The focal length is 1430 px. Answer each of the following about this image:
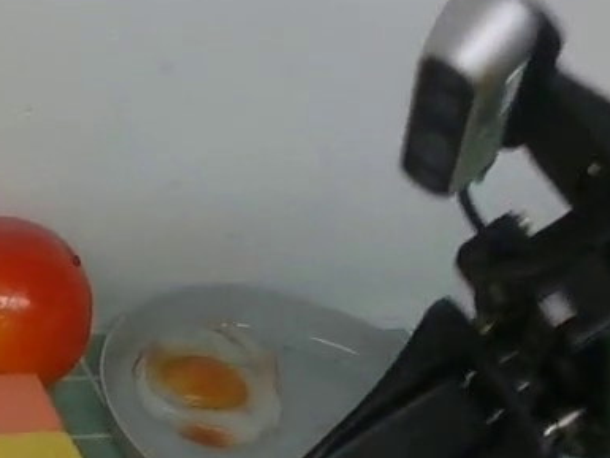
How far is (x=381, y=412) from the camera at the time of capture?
368 millimetres

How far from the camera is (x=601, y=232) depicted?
1.201 feet

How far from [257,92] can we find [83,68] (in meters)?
0.082

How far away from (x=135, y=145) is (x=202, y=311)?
0.311ft

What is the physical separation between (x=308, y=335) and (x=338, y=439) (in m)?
0.320

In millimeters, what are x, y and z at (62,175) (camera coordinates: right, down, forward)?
(-102, -23, 603)

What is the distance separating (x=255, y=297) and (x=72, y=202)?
0.114 metres

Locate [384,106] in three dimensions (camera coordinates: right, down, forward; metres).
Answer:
(0.034, -0.054, 0.660)

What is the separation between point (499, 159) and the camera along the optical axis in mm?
736

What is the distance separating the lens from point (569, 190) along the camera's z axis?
1.277 feet

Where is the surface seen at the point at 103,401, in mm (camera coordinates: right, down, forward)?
(-83, 72, 590)

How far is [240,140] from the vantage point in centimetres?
63.6

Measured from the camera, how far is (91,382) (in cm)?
61.9

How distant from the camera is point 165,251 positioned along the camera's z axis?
65.5 cm

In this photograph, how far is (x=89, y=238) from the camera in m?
0.629

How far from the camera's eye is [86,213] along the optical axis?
2.035ft

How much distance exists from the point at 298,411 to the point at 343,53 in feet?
0.516
